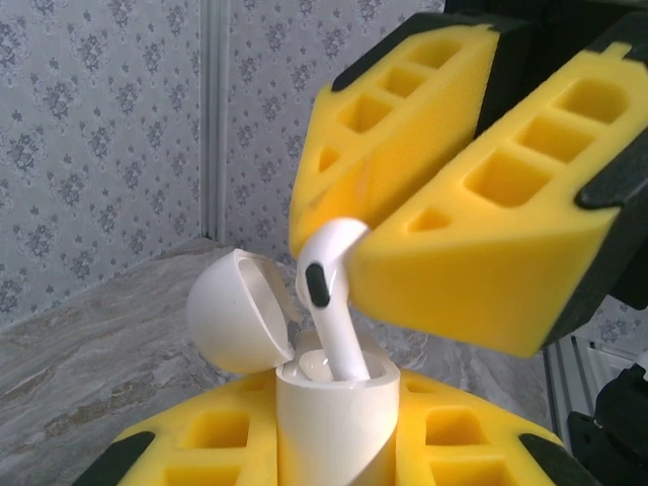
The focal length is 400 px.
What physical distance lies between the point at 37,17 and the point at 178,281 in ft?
1.389

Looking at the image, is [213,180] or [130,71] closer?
[130,71]

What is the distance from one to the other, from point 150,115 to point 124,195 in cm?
14.8

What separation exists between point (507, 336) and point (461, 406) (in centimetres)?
1.6

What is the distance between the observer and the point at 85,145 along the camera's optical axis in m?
0.600

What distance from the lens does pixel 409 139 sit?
7.4 cm

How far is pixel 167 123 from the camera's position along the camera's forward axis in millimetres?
733

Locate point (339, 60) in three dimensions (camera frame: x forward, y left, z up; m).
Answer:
(0.674, -0.030, 0.312)

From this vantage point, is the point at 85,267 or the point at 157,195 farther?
the point at 157,195

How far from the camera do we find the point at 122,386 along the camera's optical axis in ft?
1.559

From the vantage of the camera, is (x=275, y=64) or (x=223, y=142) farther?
(x=223, y=142)

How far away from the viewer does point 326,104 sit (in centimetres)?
8.2

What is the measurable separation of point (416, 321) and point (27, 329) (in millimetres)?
647

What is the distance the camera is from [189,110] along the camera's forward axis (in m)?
0.777

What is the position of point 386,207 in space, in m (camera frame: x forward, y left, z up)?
(0.075, -0.012, 0.007)

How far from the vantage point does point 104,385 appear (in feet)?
1.553

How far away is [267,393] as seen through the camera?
0.245 ft
